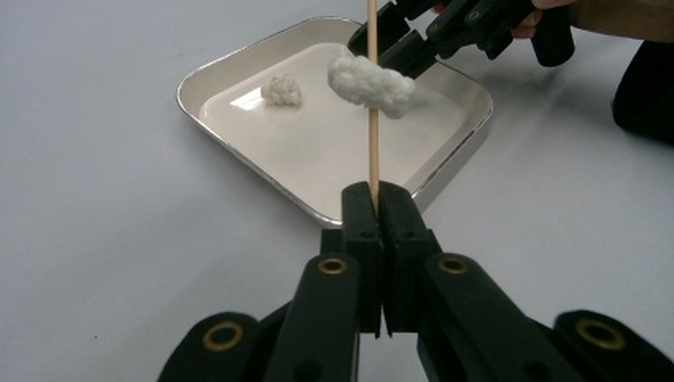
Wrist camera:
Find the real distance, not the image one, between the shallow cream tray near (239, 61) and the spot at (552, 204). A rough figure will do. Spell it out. Twenty-one centimetres.
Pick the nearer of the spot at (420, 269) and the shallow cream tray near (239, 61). The spot at (420, 269).
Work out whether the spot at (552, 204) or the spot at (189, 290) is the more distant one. The spot at (552, 204).
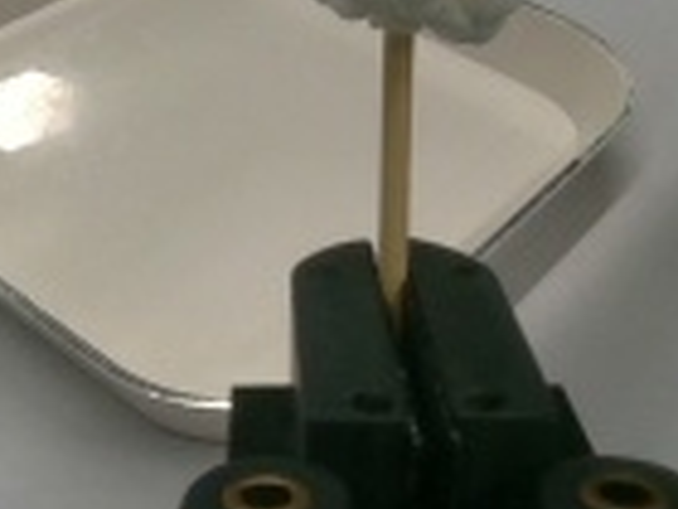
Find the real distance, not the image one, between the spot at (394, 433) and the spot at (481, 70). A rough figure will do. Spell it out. Twenty centimetres.
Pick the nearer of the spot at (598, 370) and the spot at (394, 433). The spot at (394, 433).
